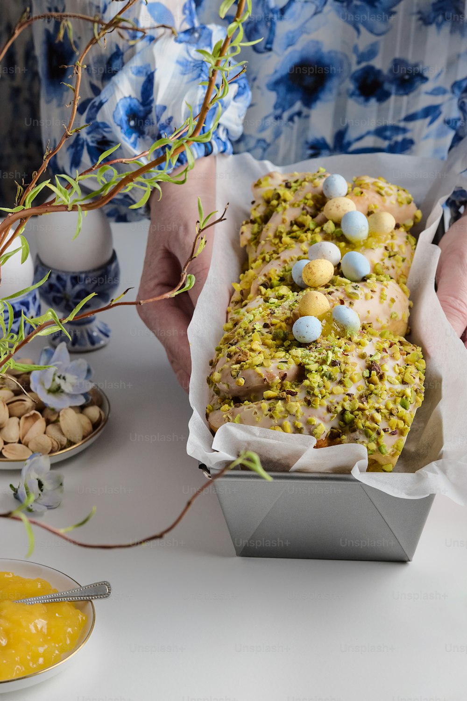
[request] Is the breadth of the baked loaf smaller than 44 millimeters? Return a boolean.
[reply] false
[request] How far back from the lens is the baked loaf (millimeters)? Roughly is fine.
[reply] around 580 millimeters
